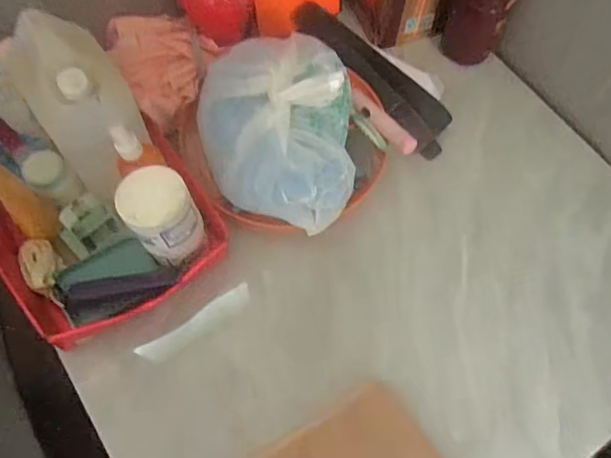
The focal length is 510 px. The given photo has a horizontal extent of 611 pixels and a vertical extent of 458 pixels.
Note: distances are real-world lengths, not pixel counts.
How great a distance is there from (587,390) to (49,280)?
0.678 m

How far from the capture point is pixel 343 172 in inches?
25.46

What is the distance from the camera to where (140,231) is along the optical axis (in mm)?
567

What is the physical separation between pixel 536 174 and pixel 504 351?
0.270m

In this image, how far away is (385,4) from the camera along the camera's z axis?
0.771m

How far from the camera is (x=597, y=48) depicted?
706 millimetres

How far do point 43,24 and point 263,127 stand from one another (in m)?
0.257

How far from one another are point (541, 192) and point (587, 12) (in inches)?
9.93

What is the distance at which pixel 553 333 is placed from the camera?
659mm

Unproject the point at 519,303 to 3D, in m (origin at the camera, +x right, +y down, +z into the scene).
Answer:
(0.285, 0.099, 0.677)

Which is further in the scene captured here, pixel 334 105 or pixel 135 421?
pixel 334 105

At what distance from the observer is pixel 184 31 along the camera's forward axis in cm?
71.5

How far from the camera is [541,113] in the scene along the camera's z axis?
797 millimetres

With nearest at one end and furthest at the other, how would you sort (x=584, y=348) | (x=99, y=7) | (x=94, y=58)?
(x=94, y=58) → (x=584, y=348) → (x=99, y=7)

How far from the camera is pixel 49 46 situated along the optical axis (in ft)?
1.807

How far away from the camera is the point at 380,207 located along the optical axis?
705 mm

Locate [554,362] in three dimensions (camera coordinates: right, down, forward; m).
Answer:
(0.315, 0.170, 0.642)

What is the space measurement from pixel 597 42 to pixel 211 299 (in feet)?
2.075

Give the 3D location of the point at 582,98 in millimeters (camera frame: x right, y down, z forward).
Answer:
(415, -196, 759)

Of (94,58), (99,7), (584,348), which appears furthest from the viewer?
(99,7)

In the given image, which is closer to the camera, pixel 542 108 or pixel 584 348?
pixel 584 348

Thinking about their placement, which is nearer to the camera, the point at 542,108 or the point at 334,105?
the point at 334,105

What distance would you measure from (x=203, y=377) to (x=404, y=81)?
510 mm
